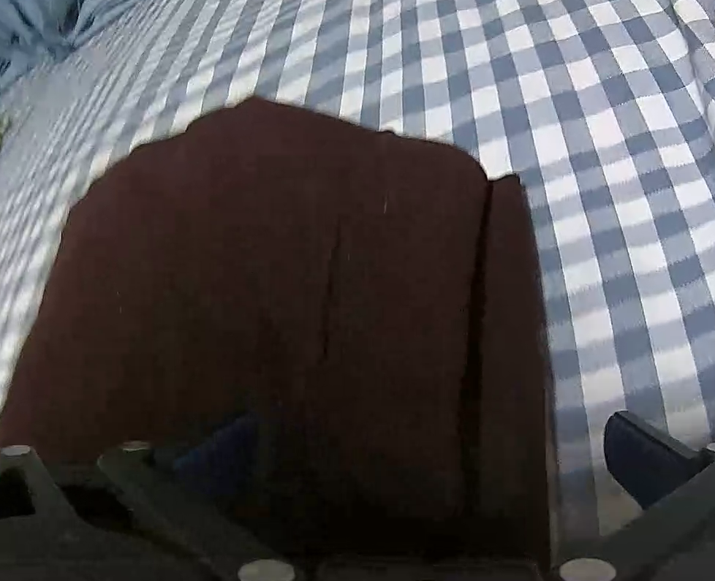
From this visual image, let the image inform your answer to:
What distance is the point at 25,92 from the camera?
104.5 cm

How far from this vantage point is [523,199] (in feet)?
0.773

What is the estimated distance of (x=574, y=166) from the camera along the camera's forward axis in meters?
0.245

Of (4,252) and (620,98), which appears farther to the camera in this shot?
(4,252)

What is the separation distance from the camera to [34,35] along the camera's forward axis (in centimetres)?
95.6

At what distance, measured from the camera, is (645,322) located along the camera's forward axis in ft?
0.632

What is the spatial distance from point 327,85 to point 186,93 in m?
0.197

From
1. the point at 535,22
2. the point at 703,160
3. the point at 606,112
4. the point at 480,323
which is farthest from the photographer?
the point at 535,22

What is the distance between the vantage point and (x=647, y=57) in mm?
257

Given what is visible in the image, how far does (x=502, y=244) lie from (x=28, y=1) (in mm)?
1176

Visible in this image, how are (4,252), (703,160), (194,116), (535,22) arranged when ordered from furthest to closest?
(4,252) > (194,116) > (535,22) > (703,160)

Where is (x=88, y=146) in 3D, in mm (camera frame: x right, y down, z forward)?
(-320, -165, 572)

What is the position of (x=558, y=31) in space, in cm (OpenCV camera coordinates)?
(12.2, -16.4, 30.1)

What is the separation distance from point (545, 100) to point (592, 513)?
0.706ft

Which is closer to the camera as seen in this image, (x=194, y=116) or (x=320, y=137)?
(x=320, y=137)

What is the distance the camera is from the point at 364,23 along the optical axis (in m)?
0.410

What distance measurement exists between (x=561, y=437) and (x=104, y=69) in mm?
836

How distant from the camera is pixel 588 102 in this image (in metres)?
0.261

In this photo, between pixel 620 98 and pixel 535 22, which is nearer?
pixel 620 98

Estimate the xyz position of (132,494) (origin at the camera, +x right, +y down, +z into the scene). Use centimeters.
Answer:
(-3.6, 3.1, 7.6)

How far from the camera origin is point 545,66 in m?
0.290

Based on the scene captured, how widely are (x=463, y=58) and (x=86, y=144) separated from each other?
0.468 meters

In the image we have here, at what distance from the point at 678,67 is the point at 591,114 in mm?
62
